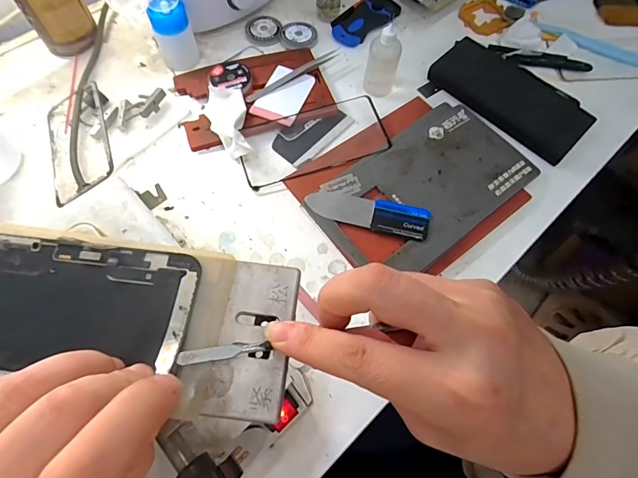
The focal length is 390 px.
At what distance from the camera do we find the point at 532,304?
3.733 feet

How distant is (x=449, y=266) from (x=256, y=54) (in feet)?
1.116

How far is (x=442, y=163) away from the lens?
0.407m

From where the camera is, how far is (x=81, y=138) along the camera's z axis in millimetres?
410

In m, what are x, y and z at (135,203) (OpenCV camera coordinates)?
(-0.143, -0.028, 0.301)

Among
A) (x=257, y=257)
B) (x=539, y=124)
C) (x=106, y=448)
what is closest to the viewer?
(x=106, y=448)

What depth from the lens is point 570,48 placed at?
482 mm

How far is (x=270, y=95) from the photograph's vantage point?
16.98 inches

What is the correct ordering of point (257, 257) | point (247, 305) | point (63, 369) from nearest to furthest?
1. point (63, 369)
2. point (247, 305)
3. point (257, 257)

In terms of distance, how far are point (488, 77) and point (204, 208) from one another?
355 mm

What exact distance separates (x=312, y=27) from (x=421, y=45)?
0.467ft

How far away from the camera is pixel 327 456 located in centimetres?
31.0

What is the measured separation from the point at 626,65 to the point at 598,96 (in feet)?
0.334

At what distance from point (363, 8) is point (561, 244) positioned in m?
0.935

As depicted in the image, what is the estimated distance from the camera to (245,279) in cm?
20.6

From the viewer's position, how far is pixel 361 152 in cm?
40.9

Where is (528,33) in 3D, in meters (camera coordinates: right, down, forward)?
(0.273, -0.269, 0.491)

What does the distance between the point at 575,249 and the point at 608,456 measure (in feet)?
3.456

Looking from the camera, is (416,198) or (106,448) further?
(416,198)

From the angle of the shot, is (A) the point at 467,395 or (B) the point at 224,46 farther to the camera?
(B) the point at 224,46

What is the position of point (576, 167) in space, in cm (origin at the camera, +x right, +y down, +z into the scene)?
(27.7, -7.8, 41.4)

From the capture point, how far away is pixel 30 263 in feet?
0.670

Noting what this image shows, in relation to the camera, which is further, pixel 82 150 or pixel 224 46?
pixel 224 46
